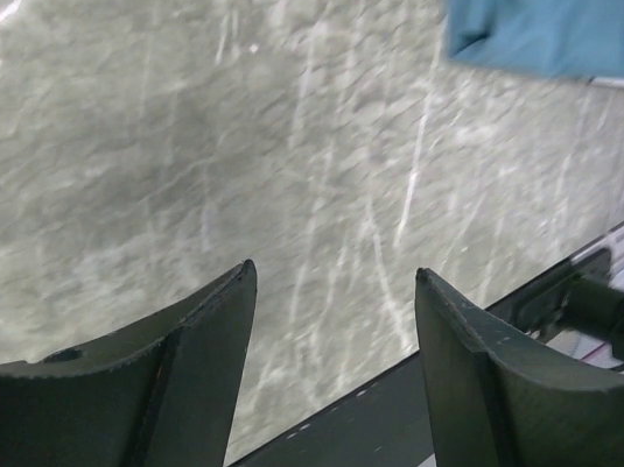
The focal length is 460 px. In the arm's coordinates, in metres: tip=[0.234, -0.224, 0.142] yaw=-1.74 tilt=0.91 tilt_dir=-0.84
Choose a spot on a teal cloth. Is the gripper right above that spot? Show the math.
Teal cloth: at (547, 8)
Where the gripper would land: (194, 213)
Error right in the image ≈ 0.260 m
Error up in the image ≈ 0.136 m
Image right, in the arm's axes = (cos(yaw), sin(yaw)) = (cos(-1.74), sin(-1.74)) = (-0.168, -0.986)
Image up, in the arm's axes = (-sin(yaw), cos(yaw)) = (0.986, -0.168)
Move = error right × image right + error up × image up = 0.260 × (-0.168, -0.986) + 0.136 × (0.986, -0.168) = (0.090, -0.279) m
Target = tip + move = (0.234, -0.224) + (0.090, -0.279) = (0.324, -0.503) m
Distance to move = √(0.090² + (-0.279)²) = 0.293 m
Lined up (within 0.02 m)? 0.293 ≥ 0.02, so no
